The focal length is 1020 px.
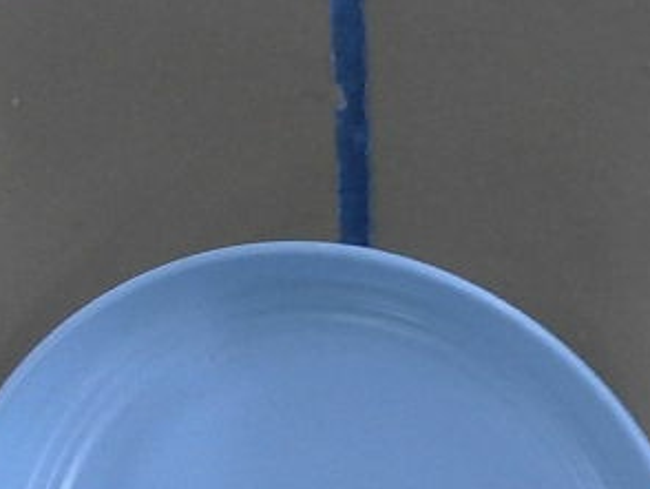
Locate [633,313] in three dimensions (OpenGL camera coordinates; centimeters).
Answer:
(7.9, -1.8, -25.8)

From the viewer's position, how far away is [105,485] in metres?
0.290

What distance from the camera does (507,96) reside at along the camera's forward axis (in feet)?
0.870

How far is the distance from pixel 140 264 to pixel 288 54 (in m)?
0.072

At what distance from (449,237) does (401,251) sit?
0.014 m

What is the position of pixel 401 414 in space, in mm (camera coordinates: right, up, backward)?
(20, -45, -270)

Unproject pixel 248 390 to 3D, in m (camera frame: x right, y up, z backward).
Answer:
(-0.020, -0.039, -0.280)

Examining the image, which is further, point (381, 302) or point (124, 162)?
point (124, 162)

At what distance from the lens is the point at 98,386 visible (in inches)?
11.09

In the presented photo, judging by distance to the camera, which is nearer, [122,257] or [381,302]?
[381,302]

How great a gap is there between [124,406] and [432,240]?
9.4cm

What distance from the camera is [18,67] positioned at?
302 millimetres

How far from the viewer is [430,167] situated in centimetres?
27.1

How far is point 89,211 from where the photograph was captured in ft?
0.976

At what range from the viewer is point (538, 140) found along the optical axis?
263mm

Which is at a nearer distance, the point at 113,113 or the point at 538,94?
the point at 538,94

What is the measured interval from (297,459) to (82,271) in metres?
0.081

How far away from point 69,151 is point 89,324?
0.055 m

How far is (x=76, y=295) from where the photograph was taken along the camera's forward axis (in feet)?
0.983

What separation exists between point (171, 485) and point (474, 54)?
14.3cm

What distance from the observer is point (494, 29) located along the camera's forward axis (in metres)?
0.266
